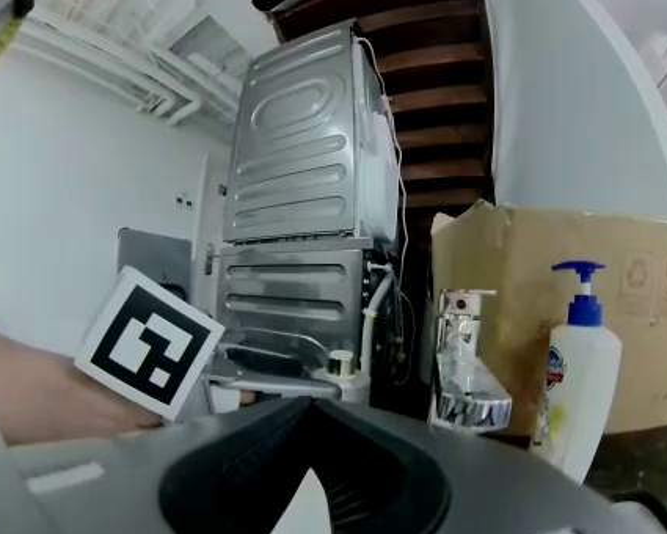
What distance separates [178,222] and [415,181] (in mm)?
2125

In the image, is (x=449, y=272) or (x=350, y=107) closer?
(x=449, y=272)

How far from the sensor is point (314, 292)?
0.603 metres

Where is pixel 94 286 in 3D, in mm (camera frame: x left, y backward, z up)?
(1764, -1286, -116)

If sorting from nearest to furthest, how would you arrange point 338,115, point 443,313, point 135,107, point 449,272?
1. point 443,313
2. point 449,272
3. point 338,115
4. point 135,107

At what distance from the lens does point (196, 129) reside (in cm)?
207.9

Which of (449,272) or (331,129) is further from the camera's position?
(331,129)

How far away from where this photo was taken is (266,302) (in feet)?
2.157

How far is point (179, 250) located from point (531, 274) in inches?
85.69

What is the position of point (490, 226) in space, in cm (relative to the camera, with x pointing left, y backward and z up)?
(-17.8, -24.7, 4.7)

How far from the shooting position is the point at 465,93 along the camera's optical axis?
1.261 metres

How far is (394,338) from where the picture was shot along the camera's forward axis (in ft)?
2.481

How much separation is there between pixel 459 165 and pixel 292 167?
5.052 ft

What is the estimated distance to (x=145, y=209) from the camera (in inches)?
65.86

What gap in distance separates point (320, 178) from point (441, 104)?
1.291 m

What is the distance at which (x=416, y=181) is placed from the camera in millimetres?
1847

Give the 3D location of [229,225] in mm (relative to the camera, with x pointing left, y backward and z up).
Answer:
(340, -742, 141)

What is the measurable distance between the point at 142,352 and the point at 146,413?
1.58 inches

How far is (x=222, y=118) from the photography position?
2.150 meters

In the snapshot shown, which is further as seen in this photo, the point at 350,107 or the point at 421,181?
the point at 421,181

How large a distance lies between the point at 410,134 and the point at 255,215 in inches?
57.42

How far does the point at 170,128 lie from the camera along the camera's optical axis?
180.9 centimetres

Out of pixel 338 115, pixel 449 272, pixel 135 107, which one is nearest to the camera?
pixel 449 272
